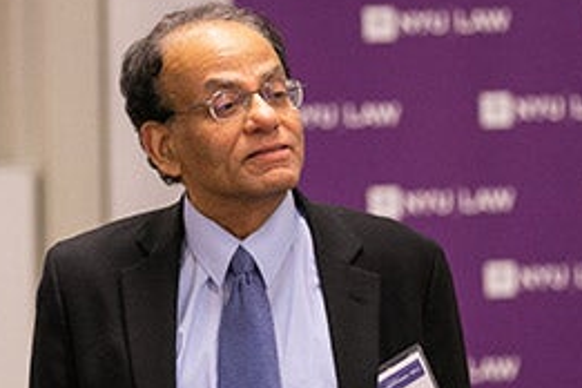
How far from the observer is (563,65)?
27.5 feet

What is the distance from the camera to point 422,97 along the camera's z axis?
27.3ft

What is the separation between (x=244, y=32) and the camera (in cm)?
504

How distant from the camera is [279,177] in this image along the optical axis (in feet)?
16.2

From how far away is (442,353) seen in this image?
5133mm

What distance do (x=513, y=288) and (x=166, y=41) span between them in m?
3.40

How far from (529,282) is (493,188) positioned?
0.22 m

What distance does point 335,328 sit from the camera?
16.4ft

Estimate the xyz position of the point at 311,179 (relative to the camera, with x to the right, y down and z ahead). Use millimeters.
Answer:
(42, -30, 8299)

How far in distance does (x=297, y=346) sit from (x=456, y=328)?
276 mm

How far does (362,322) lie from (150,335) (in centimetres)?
27

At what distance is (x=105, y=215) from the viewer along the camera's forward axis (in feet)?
28.0

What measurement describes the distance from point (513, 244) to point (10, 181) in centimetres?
107

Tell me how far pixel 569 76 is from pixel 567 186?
0.23 m

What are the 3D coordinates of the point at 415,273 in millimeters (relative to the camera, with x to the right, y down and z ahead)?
(161, 102, 5111)

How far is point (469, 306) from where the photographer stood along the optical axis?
27.5 ft

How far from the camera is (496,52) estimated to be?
834 centimetres

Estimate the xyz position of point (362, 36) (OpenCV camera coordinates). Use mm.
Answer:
(149, -328, 8257)
